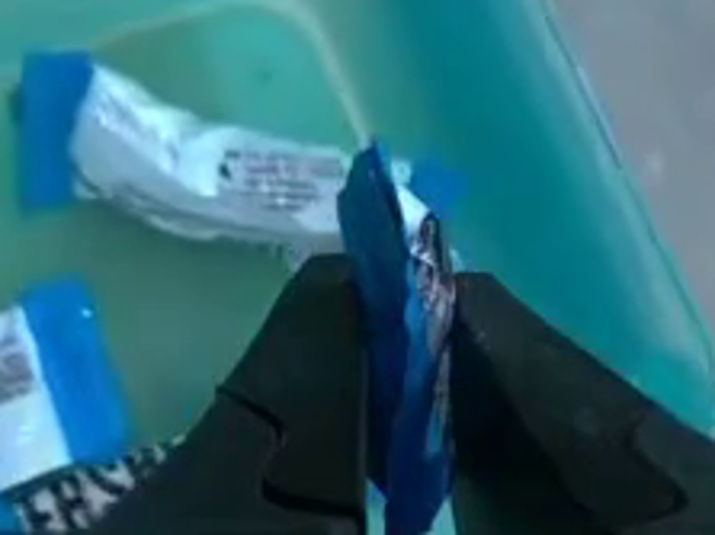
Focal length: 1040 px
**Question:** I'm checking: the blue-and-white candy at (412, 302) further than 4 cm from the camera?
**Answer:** Yes.

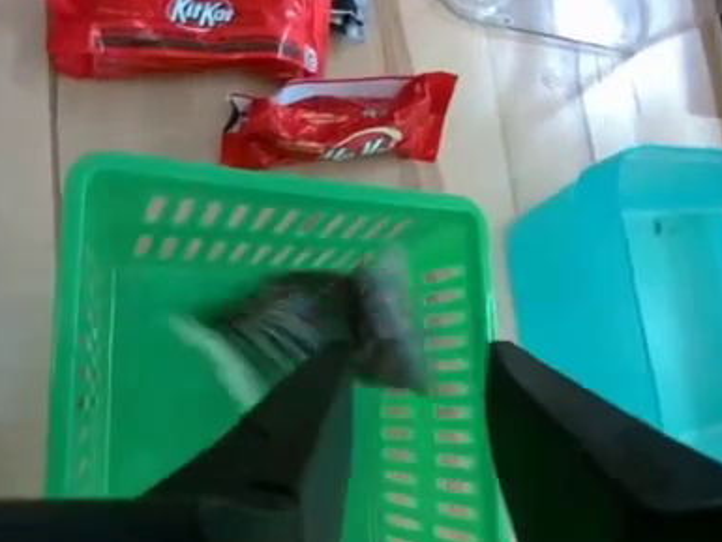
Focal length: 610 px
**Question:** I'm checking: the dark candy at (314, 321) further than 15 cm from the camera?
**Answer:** Yes.

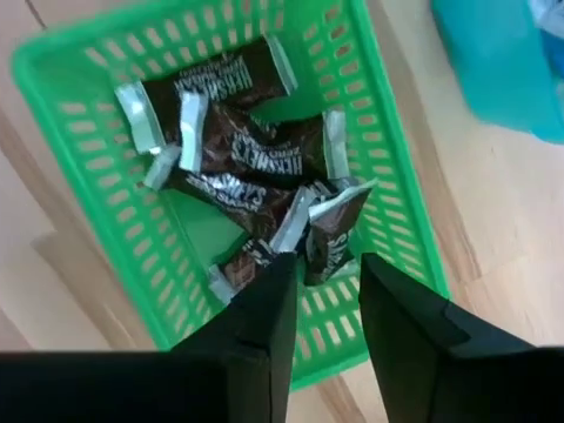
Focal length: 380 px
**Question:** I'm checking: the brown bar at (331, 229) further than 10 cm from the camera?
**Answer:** Yes.

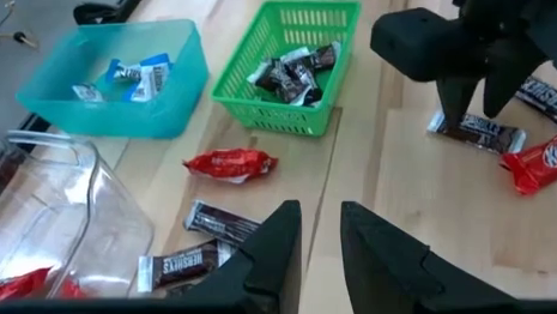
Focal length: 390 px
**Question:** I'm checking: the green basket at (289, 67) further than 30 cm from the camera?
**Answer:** Yes.

